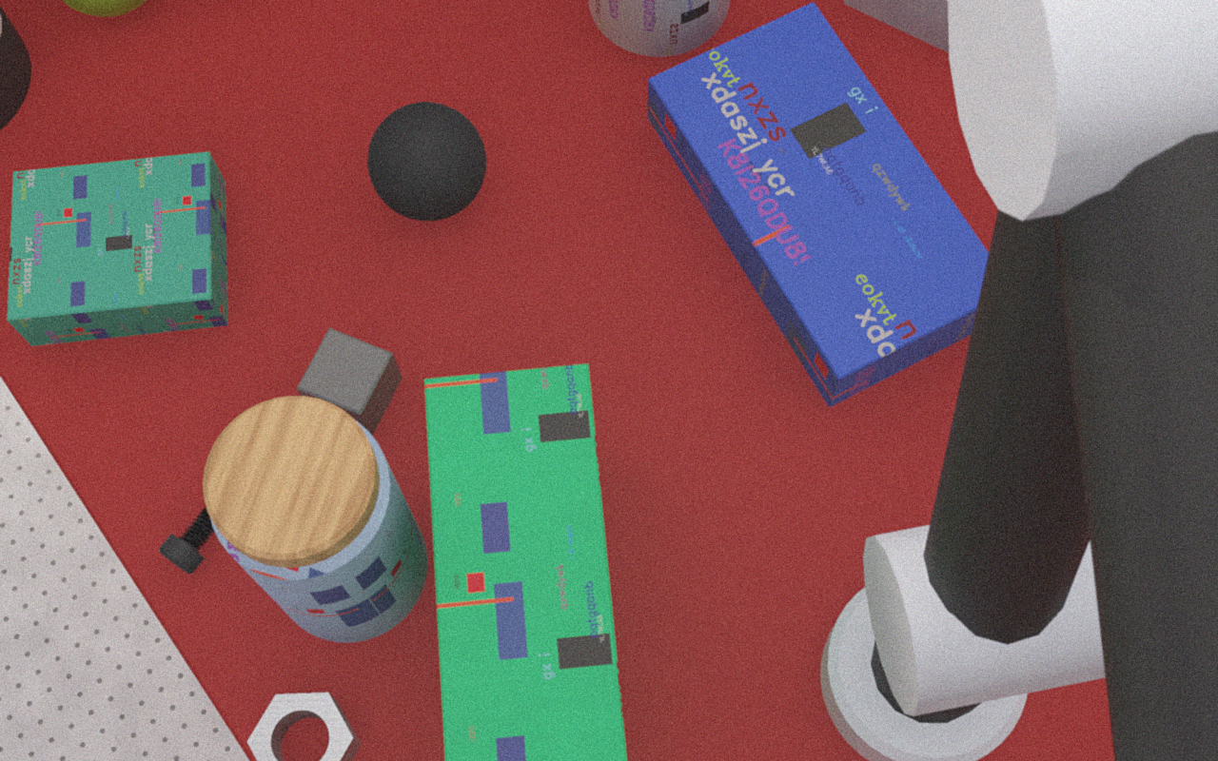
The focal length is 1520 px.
Report the depth value at the cube located at (x=352, y=378). No need to be exact. Reply in plain English. Answer: Its depth is about 0.68m.
which is deeper point (x=204, y=219) or the jar located at (x=316, y=517)
Reply in plain English. Answer: Point (x=204, y=219) is farther.
Judging from the image, how far is the cube located at (x=352, y=378) from the ball located at (x=426, y=161)? No need to be exact. Reply in plain English. Answer: Close to 0.11m.
Estimate how far from the lens the ball located at (x=426, y=161) is. No need to be exact. Reply in plain English. Answer: Around 0.70m.
Is the distance from the camera to the box located at (x=821, y=201) greater than the distance to point (x=1190, y=509)? True or false? Answer: true
Determine the distance from point (x=808, y=528) to the box located at (x=821, y=201). No need to be exact. Reply in plain English. Answer: Best guess: 0.15m.
Camera distance of point (x=808, y=528)? No need to be exact. Reply in plain English. Answer: Around 0.69m.
